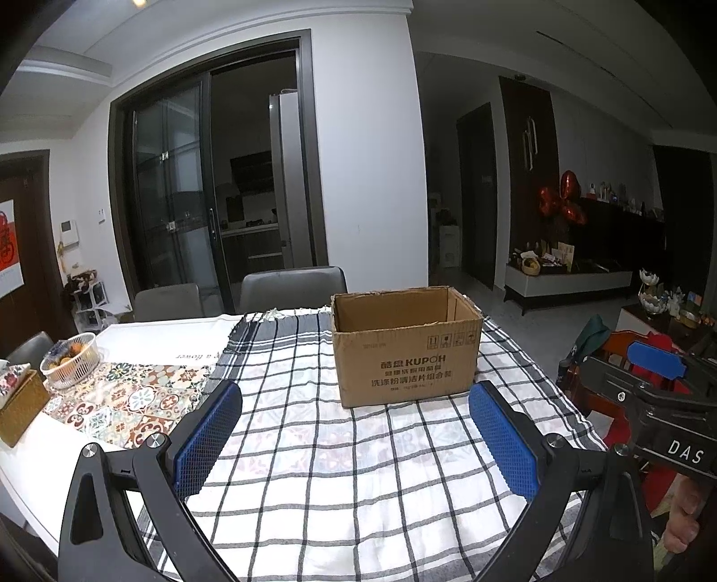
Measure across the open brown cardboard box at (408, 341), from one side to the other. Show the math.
Physical size ≈ 20.5 cm
Opposite edges: (404, 289), (413, 401)
Size in the image = sqrt((413 - 404)^2 + (401 - 289)^2) = 112 px
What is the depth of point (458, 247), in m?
3.521
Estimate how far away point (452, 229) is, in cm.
343.0
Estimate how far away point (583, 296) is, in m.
2.229
